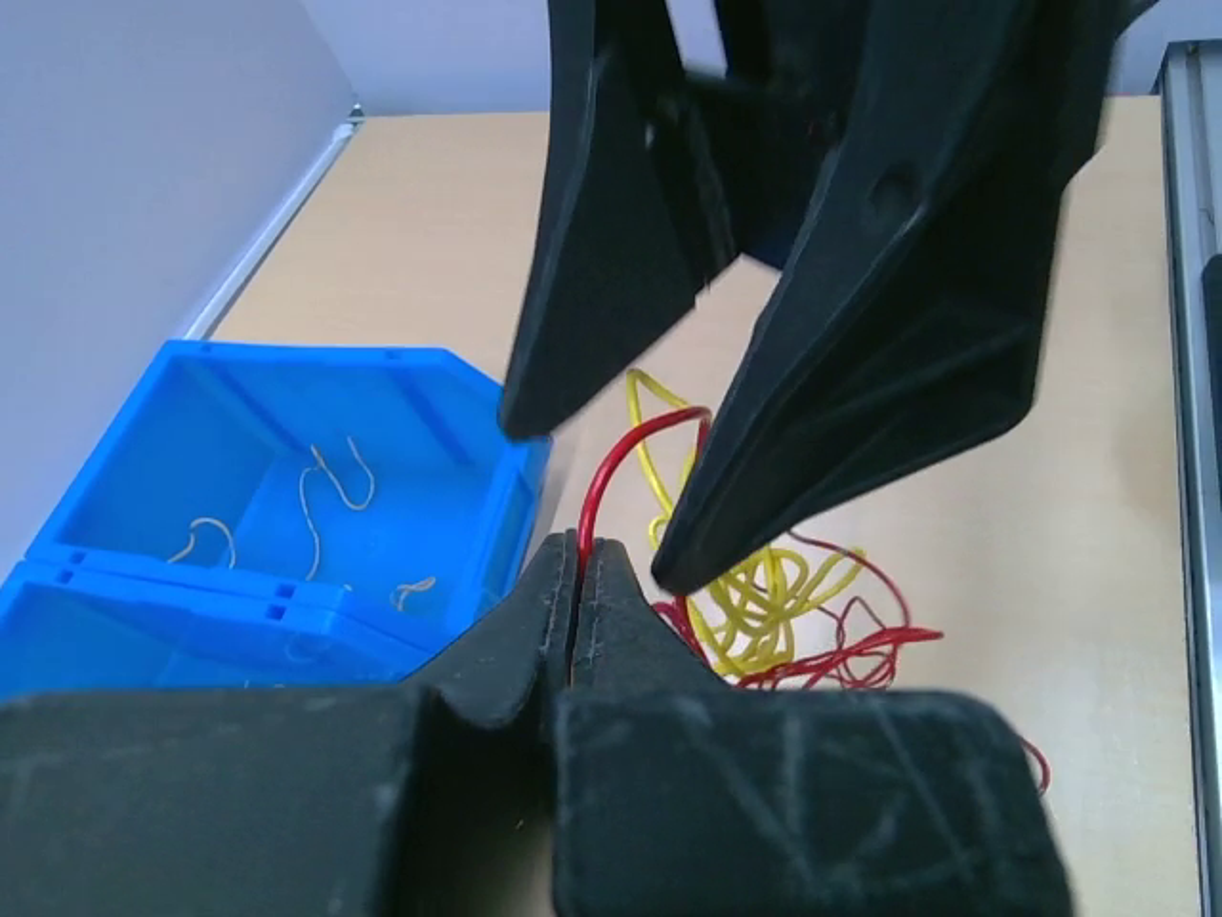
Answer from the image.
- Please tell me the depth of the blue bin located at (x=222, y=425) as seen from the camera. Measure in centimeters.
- It's 49.1 cm away.
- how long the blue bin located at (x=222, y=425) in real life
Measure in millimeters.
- around 250 mm
